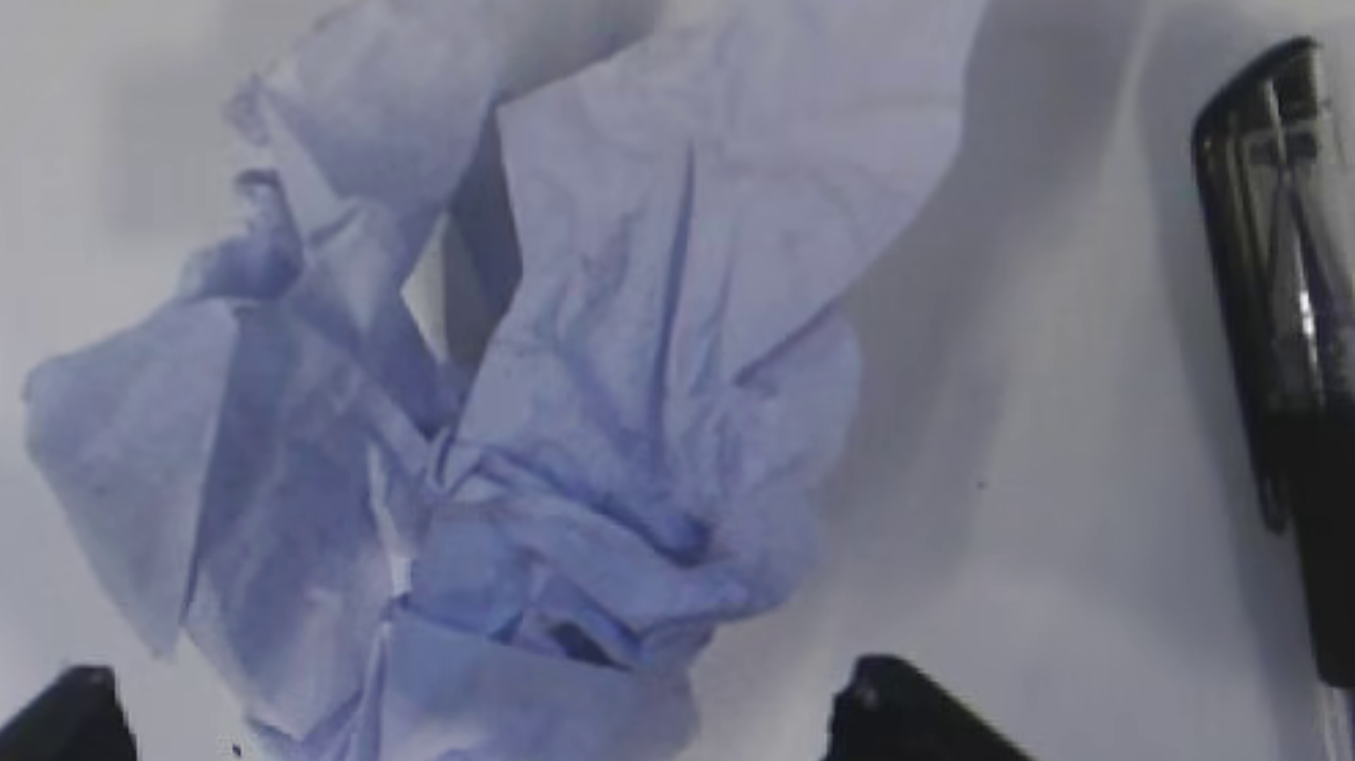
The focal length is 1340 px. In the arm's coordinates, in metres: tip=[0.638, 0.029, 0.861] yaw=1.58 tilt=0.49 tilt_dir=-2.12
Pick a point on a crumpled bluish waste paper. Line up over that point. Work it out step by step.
Crumpled bluish waste paper: pixel (510, 502)
Going straight down, the gripper lands at: (524, 653)
Offset right in the image ≈ -0.003 m
Offset up in the image ≈ 0.014 m
Image right, in the arm's axes = (cos(yaw), sin(yaw)) = (cos(1.58), sin(1.58)) = (-0.009, 1.000)
Image up, in the arm's axes = (-sin(yaw), cos(yaw)) = (-1.000, -0.009)
Move = offset right × image right + offset up × image up = -0.003 × (-0.009, 1.000) + 0.014 × (-1.000, -0.009) = (-0.014, -0.003) m
Target = tip + move = (0.638, 0.029) + (-0.014, -0.003) = (0.624, 0.026) m
Length of the move = √((-0.014)² + (-0.003)²) = 0.014 m
Lined up already (within 0.02 m)? 0.014 < 0.02, so yes
